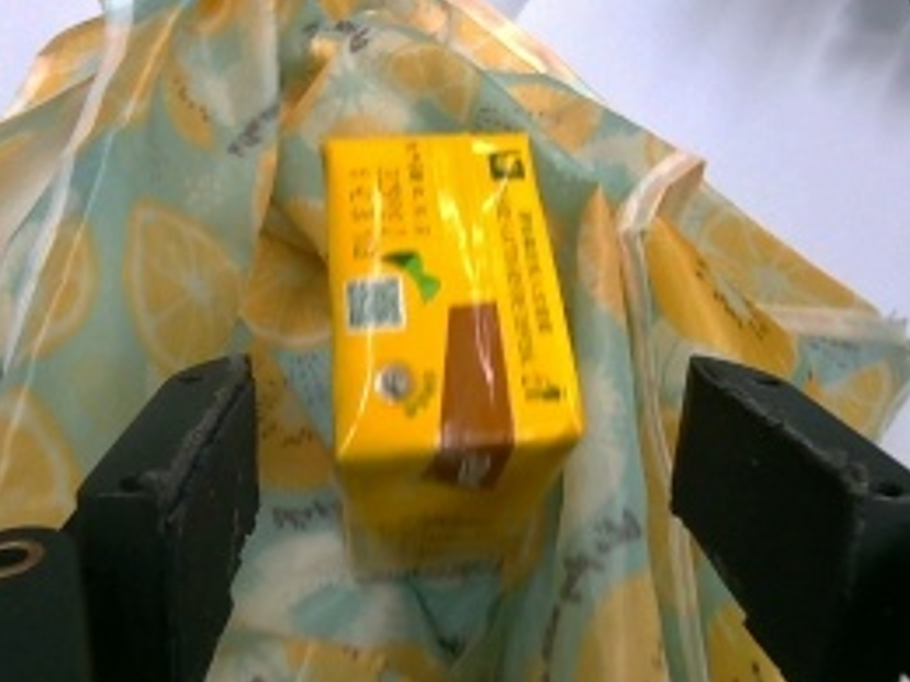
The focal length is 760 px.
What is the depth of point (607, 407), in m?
0.15
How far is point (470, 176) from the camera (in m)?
0.15
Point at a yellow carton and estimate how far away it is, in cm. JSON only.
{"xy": [453, 306], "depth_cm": 14.2}
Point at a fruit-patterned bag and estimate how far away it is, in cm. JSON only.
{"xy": [99, 295], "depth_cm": 15.8}
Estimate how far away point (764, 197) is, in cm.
27.4
